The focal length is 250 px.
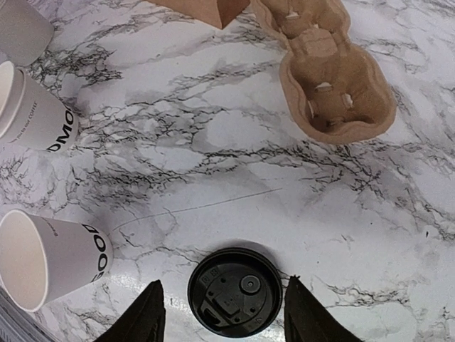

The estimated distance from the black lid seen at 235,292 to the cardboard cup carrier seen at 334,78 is 23.3 cm.
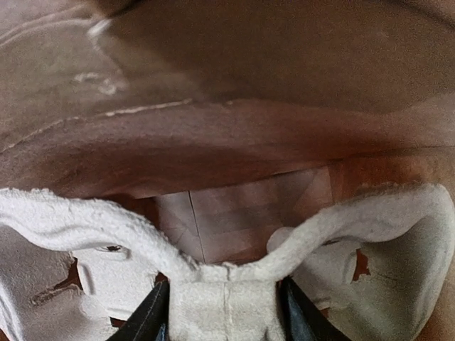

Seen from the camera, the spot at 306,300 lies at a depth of 7.4 cm.
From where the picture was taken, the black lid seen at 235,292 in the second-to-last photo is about 19.8 cm away.
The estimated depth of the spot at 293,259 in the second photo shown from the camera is 6.4 cm.
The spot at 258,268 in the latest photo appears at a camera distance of 6.5 cm.
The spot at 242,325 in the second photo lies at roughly 5.7 cm from the camera.
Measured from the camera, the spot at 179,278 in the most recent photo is 6.5 cm away.
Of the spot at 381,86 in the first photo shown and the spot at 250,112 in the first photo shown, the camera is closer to the spot at 381,86 in the first photo shown.
